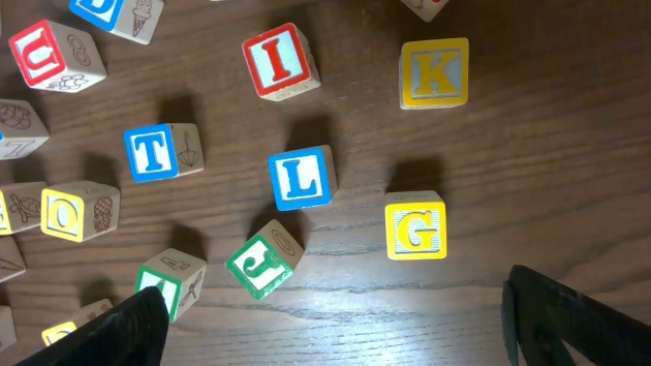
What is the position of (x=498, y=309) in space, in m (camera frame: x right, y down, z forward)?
(0.105, 0.077, 0.202)

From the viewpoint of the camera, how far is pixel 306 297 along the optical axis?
221mm

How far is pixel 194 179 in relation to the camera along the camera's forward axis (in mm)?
220

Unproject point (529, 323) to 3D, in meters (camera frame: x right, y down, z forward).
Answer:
(0.051, 0.035, 0.083)

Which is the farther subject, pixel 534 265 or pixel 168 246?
pixel 168 246

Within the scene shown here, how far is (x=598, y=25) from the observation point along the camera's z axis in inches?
6.69

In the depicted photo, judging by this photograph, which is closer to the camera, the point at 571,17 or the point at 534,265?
the point at 571,17

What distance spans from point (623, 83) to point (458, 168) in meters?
0.09

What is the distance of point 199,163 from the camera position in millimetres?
212

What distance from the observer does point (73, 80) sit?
204mm

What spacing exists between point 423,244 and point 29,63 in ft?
0.81

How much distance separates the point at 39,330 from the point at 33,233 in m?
0.08

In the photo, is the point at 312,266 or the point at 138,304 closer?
the point at 138,304

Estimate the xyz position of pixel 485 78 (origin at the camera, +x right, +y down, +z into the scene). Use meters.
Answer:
(0.087, -0.057, 0.182)

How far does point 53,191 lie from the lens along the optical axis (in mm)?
204

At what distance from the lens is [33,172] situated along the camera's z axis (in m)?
0.24

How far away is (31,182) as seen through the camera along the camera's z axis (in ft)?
0.76

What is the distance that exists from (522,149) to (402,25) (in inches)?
3.77

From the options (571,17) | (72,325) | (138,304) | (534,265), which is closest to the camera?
(138,304)

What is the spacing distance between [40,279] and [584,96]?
384 mm

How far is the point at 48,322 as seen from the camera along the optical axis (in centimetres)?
26.1

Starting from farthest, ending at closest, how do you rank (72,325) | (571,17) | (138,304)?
(72,325) → (571,17) → (138,304)

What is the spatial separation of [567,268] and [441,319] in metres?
0.08
